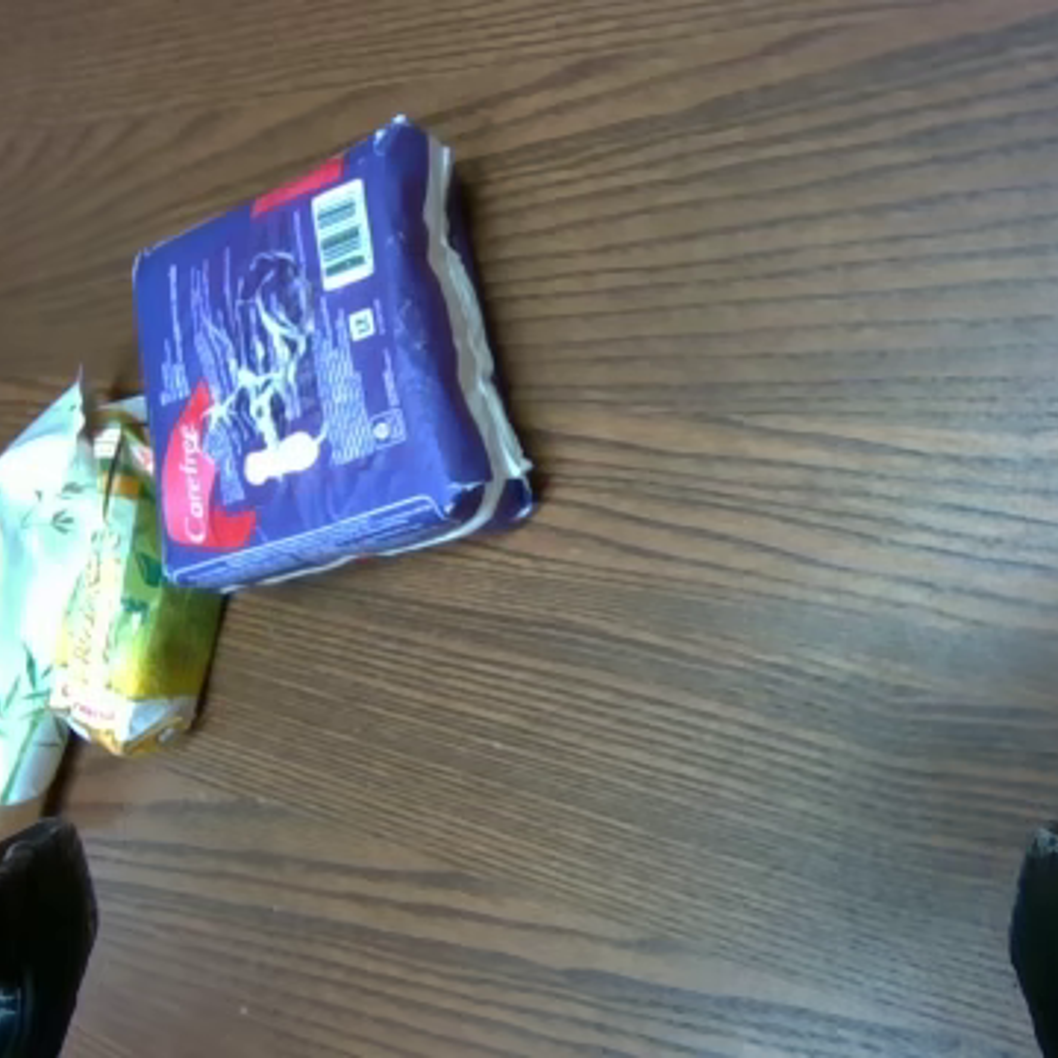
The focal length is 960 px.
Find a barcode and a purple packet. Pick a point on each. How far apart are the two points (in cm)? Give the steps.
Barcode: pixel (342, 236), depth ≈ 29.6 cm
Purple packet: pixel (330, 427), depth ≈ 29.5 cm
Offset in the image plane ≈ 6.0 cm
Depth offset = 29.6 - 29.5 = 0.1 cm
Total distance = sqrt(offset in the image plane^2 + depth offset^2) = sqrt(6.0^2 + 0.1^2) = 6.0 cm
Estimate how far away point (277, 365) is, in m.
0.304
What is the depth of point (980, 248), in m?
0.264
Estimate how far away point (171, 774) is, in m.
0.399
